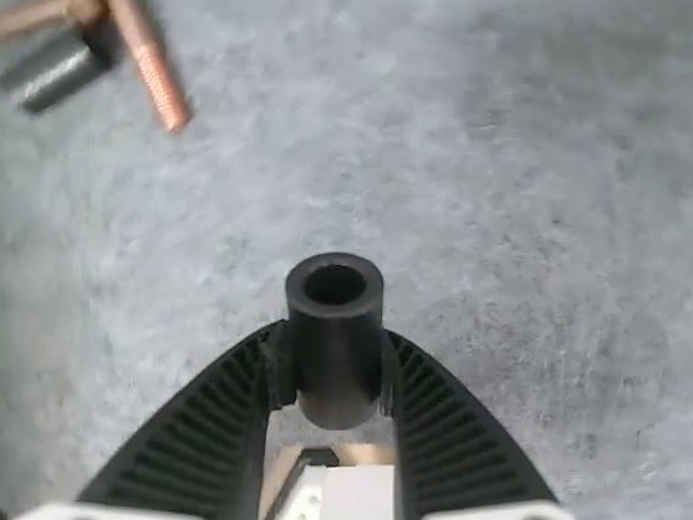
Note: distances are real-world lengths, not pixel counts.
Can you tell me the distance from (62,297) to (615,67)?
0.239 metres

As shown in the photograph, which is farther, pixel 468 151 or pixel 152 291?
pixel 152 291

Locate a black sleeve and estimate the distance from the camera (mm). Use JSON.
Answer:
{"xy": [332, 326], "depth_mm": 108}

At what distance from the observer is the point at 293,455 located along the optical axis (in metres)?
0.263

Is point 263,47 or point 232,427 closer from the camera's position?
point 232,427

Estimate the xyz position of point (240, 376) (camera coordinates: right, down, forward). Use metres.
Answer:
(-0.020, 0.023, 0.110)

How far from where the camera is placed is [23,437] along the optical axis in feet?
0.868

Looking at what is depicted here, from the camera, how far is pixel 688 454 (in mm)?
251

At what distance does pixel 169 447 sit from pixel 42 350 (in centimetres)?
19.2

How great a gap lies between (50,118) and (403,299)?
15.6cm

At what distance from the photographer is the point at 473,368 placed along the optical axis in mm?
244

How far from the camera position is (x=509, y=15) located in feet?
0.655

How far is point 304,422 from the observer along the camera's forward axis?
0.258 meters

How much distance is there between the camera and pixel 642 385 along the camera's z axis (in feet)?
0.794

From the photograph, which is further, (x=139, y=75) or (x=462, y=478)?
(x=139, y=75)

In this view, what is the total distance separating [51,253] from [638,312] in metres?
0.245

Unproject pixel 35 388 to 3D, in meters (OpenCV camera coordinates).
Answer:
(-0.138, 0.057, 0.257)

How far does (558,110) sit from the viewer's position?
0.209 metres
